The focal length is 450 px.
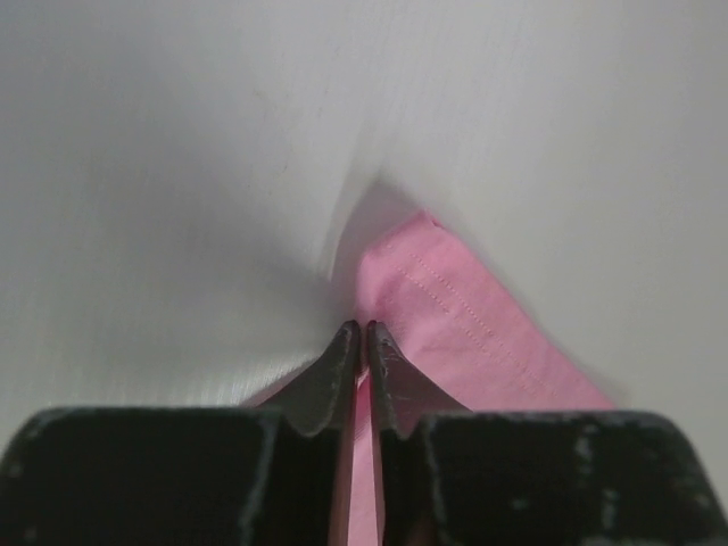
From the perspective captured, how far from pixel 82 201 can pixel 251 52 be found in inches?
2.28

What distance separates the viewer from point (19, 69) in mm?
104

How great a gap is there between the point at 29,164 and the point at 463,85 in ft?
0.40

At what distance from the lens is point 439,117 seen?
14.2 cm

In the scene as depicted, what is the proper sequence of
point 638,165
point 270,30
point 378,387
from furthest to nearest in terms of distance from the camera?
point 638,165
point 270,30
point 378,387

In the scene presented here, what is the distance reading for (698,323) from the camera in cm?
21.4

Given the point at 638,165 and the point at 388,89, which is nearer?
the point at 388,89

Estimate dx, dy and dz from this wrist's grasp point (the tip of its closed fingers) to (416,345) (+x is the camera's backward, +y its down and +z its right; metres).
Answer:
(-0.006, 0.007, 0.020)

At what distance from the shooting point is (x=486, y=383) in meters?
0.17

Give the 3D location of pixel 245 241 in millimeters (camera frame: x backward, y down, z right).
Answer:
(-129, -9, -34)

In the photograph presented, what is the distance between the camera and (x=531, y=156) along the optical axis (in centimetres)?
15.6

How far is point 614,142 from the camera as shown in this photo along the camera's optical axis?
168 millimetres

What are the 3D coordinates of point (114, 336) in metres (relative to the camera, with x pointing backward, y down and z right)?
(-0.123, 0.017, -0.068)

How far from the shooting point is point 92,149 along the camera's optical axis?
11.1 cm

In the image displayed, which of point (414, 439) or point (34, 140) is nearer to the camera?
point (414, 439)

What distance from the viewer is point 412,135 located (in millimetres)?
140

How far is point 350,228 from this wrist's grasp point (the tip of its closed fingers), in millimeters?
33

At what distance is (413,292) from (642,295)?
0.371 ft

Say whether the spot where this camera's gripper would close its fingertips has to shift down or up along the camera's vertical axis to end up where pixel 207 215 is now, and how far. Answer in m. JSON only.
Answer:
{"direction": "up", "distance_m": 0.034}

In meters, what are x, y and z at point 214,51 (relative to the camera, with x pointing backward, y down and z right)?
(-0.116, -0.057, -0.039)

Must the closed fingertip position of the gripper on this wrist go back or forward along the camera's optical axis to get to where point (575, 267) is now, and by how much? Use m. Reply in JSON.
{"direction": "forward", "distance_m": 0.025}

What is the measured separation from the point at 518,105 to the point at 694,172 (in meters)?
0.10

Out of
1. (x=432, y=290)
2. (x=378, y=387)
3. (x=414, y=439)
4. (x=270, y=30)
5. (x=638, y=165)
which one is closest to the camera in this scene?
(x=414, y=439)

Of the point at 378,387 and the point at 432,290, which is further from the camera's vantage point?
the point at 432,290

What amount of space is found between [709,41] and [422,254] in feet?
0.47

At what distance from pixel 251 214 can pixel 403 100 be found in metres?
0.06

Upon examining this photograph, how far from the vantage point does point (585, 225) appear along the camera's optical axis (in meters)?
0.17
